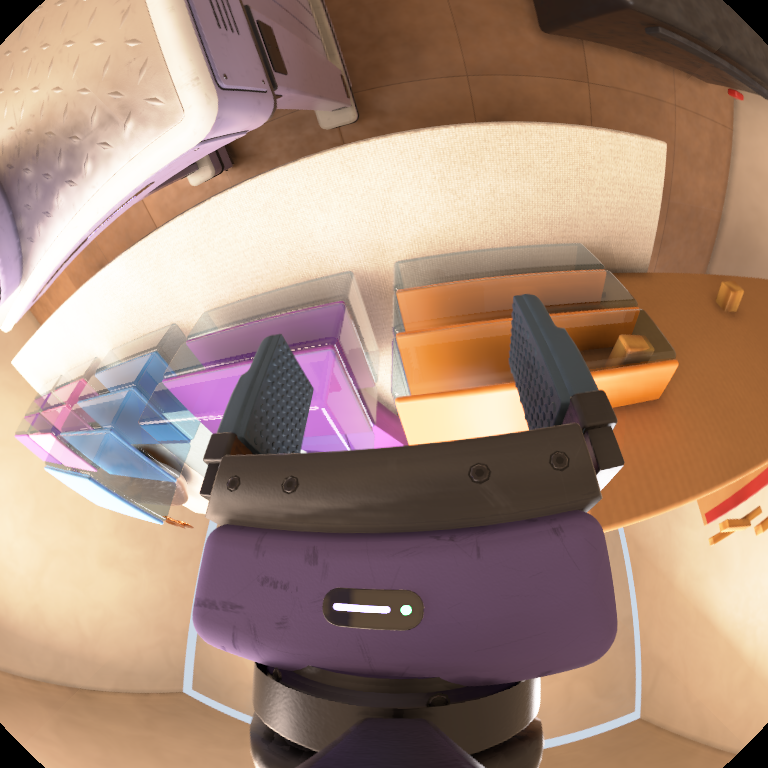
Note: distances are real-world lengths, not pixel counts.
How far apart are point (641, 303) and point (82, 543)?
3422 mm

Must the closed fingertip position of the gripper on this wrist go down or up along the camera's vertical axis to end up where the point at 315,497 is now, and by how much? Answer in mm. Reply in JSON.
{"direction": "down", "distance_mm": 41}

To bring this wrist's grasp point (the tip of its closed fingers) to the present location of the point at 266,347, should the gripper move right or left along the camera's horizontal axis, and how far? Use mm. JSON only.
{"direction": "left", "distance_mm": 55}

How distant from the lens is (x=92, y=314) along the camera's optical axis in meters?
0.484

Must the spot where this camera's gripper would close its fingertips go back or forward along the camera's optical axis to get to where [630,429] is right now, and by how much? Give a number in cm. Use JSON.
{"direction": "forward", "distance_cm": 10.6}

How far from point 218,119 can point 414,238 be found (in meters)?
0.313

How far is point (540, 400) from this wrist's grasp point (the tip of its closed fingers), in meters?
0.063

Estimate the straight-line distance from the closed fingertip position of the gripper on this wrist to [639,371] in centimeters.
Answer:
24.5

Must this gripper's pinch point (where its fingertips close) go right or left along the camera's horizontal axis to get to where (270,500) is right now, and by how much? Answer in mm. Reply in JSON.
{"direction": "left", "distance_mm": 34}

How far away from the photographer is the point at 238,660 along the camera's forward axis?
6.821 feet

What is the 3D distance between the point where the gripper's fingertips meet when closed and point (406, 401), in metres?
0.133

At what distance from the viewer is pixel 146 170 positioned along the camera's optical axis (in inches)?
5.19

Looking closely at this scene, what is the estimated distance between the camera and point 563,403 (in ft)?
0.241

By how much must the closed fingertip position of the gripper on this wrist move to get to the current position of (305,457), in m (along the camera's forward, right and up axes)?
(-0.058, -0.026, -0.034)

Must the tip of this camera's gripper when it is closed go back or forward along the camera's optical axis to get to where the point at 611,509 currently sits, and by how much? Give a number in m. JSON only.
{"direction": "forward", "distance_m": 0.067}

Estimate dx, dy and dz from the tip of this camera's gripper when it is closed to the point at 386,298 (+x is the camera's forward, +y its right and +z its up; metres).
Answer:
(0.350, -0.003, 0.121)

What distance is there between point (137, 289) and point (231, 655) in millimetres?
3724

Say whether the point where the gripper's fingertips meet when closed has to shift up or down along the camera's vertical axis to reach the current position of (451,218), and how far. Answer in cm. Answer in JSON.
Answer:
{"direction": "up", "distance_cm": 21.0}

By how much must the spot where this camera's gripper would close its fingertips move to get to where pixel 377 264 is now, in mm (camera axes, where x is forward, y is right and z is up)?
(304, -17, 161)

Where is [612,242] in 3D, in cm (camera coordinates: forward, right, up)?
(36.1, 36.4, 22.5)
